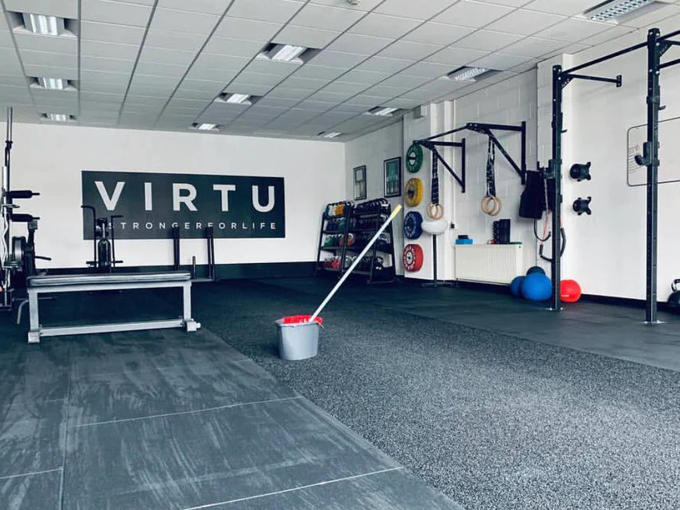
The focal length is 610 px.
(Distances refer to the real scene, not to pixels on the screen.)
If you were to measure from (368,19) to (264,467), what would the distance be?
4.95 meters

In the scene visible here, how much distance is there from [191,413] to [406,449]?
1.08m

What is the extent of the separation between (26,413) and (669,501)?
2.66 metres

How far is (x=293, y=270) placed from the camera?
1260cm

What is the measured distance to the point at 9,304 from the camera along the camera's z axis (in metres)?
6.77

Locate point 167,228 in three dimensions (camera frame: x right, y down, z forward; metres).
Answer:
(-3.27, -0.51, 11.72)

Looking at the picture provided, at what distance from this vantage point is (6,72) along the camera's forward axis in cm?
767

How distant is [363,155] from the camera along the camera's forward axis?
40.0 ft

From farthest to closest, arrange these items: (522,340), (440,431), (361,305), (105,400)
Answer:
(361,305)
(522,340)
(105,400)
(440,431)

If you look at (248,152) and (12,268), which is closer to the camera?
(12,268)

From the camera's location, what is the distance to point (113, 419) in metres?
2.72

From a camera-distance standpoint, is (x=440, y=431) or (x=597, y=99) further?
(x=597, y=99)

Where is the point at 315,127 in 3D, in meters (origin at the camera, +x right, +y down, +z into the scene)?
(-0.45, -2.35, 11.34)

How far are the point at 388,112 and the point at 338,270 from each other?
123 inches

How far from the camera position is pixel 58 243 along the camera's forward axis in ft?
36.2

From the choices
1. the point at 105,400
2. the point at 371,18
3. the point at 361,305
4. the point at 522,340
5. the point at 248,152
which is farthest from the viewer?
the point at 248,152

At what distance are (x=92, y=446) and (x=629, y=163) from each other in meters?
5.99

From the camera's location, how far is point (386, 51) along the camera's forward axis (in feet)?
22.9

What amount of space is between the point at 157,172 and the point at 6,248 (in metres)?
4.94

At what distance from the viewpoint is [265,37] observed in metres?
6.47

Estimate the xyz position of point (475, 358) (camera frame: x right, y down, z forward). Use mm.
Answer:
(878, 666, 3886)

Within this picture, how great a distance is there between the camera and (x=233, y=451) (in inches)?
90.0
